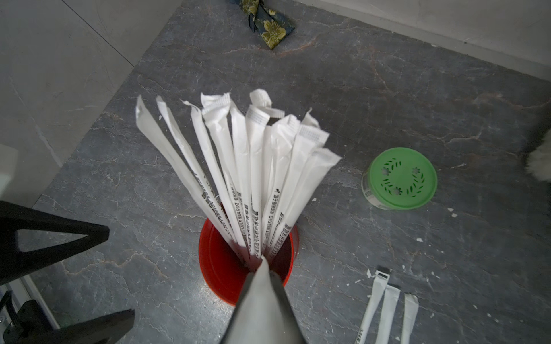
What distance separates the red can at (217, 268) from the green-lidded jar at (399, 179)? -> About 22.2 centimetres.
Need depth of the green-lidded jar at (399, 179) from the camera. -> I'd say 22.0 centimetres.
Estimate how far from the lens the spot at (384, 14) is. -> The depth is 32.5 centimetres.
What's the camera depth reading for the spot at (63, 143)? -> It's 46.3 centimetres away.
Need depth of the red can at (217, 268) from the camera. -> That's 20.1 centimetres.
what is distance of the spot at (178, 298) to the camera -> Estimated at 29.5 centimetres.
